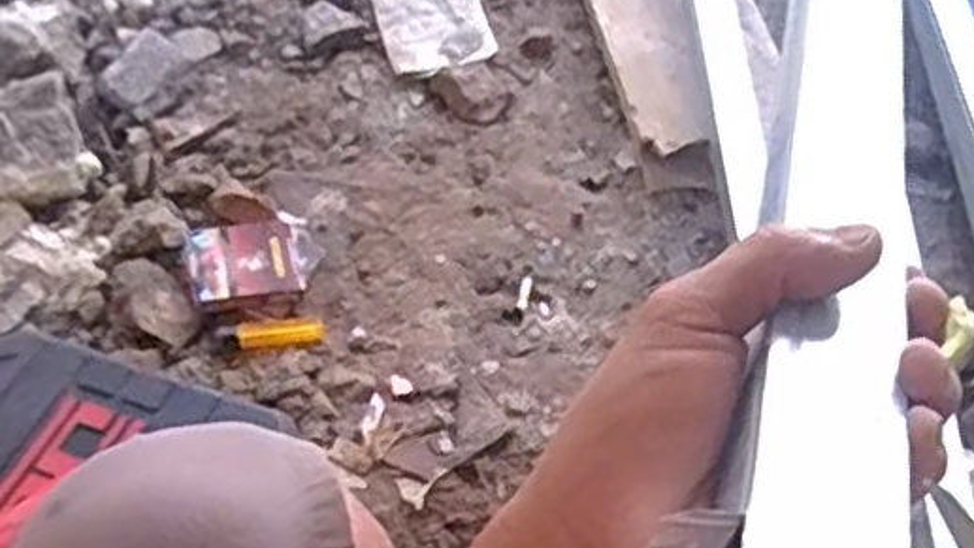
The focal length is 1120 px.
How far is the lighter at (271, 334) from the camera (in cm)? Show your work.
Edge pixels: (232, 338), (325, 331)
Real size ≈ 7.4 cm
Size in pixels = √((325 - 232)² + (338 - 331)²) = 93 px
Depth = focal length × real size / size in pixels = 1120 × 7.4 / 93 = 89.1 cm
